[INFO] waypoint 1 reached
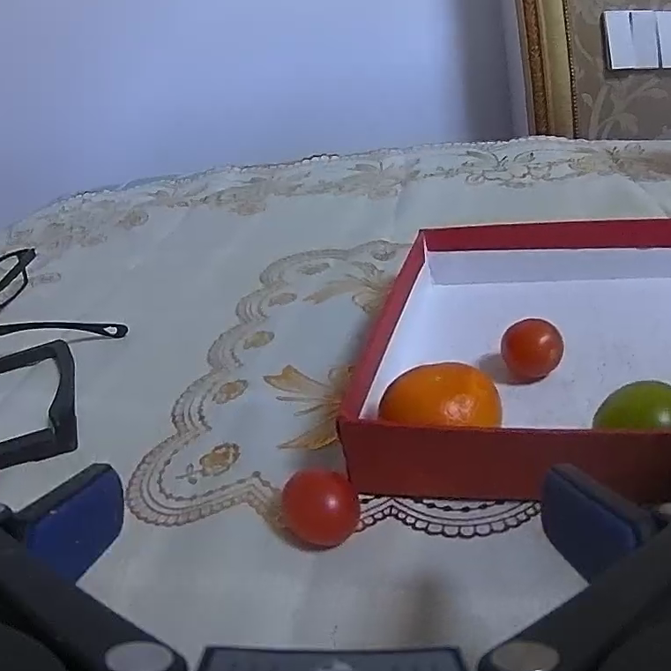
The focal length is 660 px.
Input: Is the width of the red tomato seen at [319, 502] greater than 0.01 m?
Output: Yep
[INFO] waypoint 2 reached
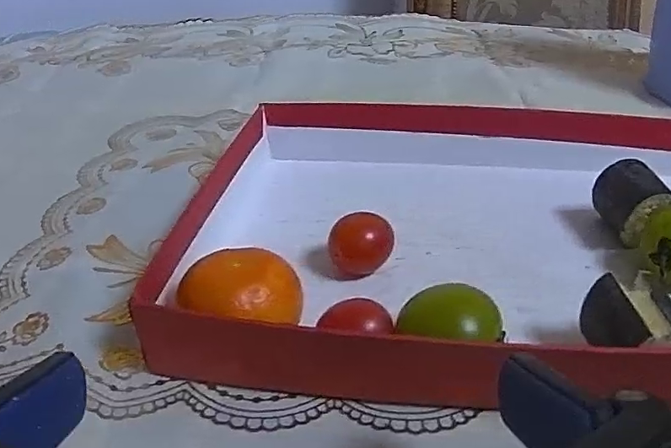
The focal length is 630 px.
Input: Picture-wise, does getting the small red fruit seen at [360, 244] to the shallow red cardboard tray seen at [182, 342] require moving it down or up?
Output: down
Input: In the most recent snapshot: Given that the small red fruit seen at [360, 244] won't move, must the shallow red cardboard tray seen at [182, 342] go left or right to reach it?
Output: right
